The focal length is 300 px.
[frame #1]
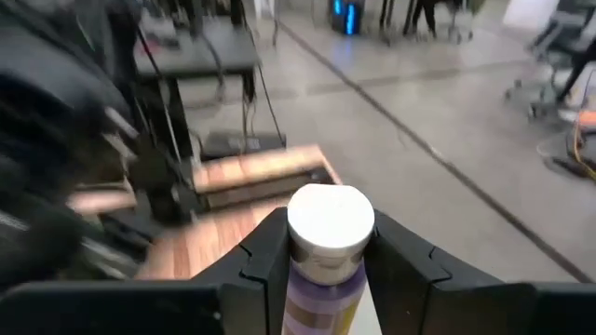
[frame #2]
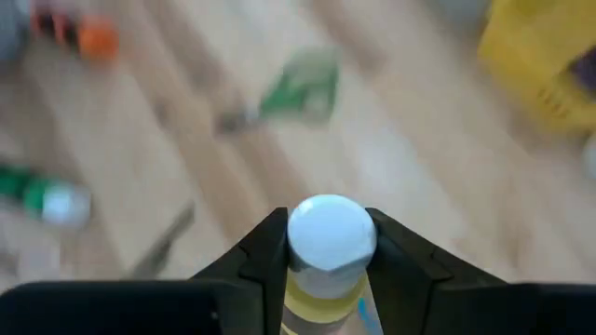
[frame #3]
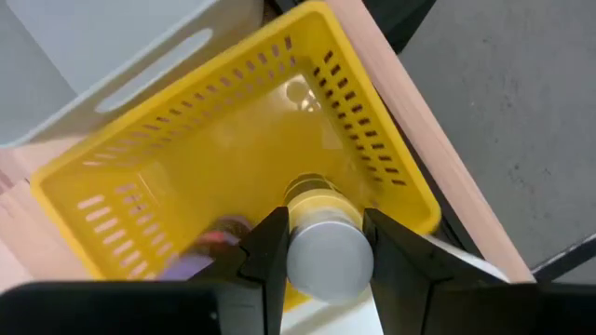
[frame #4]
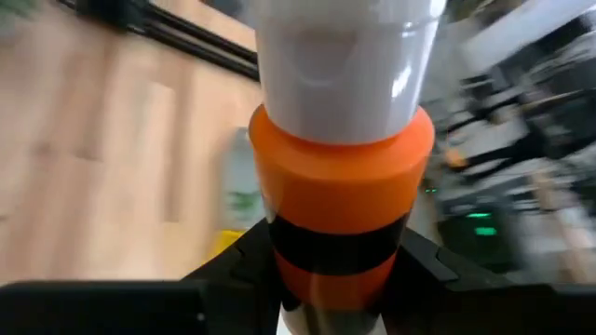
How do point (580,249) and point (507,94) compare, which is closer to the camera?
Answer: point (580,249)
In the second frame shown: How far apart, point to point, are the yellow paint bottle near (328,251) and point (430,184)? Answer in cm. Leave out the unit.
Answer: 19
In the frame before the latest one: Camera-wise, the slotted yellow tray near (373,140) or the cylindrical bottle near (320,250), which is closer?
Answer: cylindrical bottle
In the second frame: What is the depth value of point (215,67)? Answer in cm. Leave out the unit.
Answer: 29
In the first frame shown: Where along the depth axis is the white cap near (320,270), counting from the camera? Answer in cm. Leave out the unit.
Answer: 9
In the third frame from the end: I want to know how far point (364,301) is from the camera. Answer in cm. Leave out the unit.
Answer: 23
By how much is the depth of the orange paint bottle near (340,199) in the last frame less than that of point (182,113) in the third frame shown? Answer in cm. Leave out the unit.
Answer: 10
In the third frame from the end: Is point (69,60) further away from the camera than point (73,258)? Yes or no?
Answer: yes
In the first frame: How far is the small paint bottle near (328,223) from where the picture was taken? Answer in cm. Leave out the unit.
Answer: 9
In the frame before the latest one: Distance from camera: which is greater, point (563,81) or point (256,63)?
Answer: point (563,81)
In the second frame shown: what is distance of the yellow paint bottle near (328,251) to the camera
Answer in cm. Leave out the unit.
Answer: 8
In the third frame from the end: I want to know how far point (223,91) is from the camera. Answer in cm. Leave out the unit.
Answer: 28
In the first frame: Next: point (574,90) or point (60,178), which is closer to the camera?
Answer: point (60,178)
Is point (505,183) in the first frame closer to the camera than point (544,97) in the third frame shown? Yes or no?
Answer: no
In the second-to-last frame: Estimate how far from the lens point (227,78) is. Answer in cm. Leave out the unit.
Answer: 15
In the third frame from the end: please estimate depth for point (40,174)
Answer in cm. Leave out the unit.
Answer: 29
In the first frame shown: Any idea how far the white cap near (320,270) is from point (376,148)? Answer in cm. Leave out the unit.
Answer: 237
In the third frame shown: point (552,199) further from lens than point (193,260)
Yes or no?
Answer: yes
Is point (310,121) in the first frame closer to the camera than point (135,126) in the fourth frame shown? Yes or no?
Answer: no
